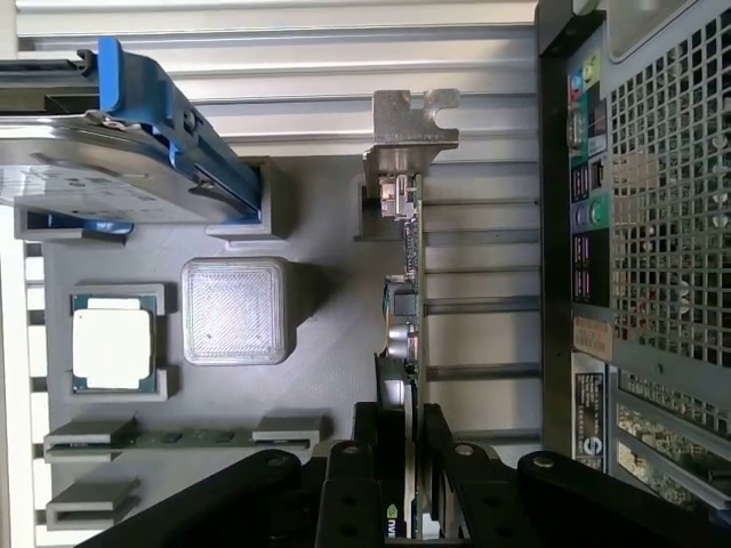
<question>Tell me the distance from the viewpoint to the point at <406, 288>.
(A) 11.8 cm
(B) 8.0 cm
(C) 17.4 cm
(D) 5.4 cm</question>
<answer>C</answer>
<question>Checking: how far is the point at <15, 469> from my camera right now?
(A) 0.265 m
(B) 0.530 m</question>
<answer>A</answer>
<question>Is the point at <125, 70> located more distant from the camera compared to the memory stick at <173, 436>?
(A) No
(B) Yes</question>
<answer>A</answer>
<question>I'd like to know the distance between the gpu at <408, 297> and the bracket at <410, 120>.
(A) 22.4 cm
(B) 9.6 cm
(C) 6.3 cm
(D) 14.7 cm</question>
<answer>C</answer>
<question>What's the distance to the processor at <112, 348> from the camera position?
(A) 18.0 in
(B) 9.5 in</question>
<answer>B</answer>
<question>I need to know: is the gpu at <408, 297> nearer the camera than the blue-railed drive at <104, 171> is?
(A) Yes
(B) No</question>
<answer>B</answer>
